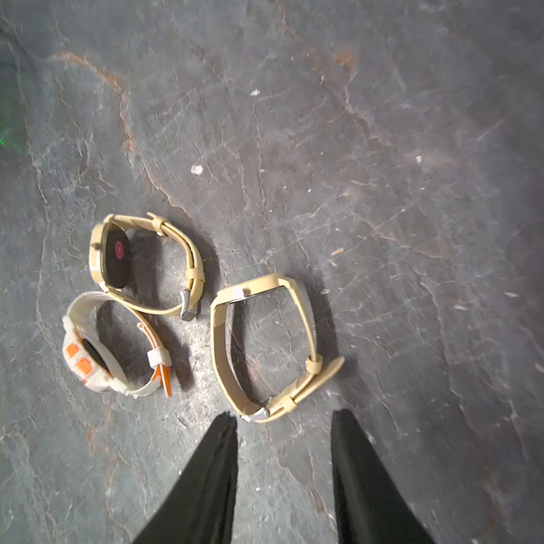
Operator: How far the fingers are from the tan watch @ (220, 349) in inches? Roughly is fine.
Robot: Estimated at 3 in.
